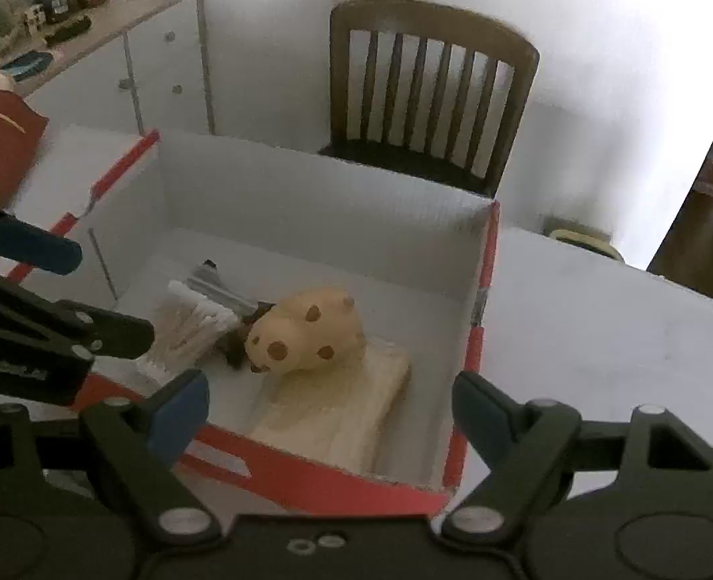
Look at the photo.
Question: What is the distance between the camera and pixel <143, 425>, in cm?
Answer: 9.4 cm

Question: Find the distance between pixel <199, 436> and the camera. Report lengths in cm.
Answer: 22.6 cm

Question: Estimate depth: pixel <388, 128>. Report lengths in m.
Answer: 1.134 m

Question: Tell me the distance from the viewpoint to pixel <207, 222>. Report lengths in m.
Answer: 0.424 m

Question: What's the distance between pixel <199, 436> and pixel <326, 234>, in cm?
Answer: 21.3 cm

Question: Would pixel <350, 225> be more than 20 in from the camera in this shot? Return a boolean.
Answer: false

